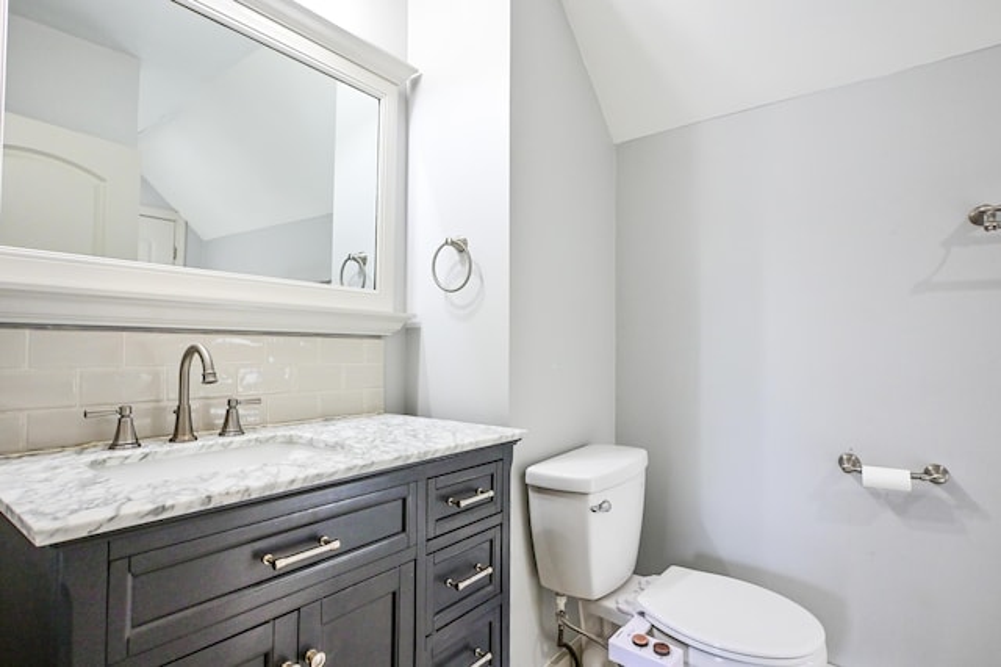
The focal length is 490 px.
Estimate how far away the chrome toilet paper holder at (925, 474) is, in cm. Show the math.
Opposite edges: (838, 461), (950, 475)
True size: about 32.4 cm
Apparent size = sqrt((950 - 838)^2 + (475 - 461)^2) = 113 px
Distance from the camera = focal length * true size / apparent size = 490 * 32.4 / 113 = 140.5 cm
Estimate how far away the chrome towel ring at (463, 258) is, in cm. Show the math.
Opposite edges: (452, 237), (452, 293)
True size: about 17.7 cm
Apparent size = 293 - 237 = 56 px
Distance from the camera = focal length * true size / apparent size = 490 * 17.7 / 56 = 154.9 cm
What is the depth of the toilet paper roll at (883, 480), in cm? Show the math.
Opposite edges: (861, 476), (912, 481)
True size: about 14.9 cm
Apparent size = sqrt((912 - 861)^2 + (481 - 476)^2) = 51 px
Distance from the camera = focal length * true size / apparent size = 490 * 14.9 / 51 = 143.2 cm
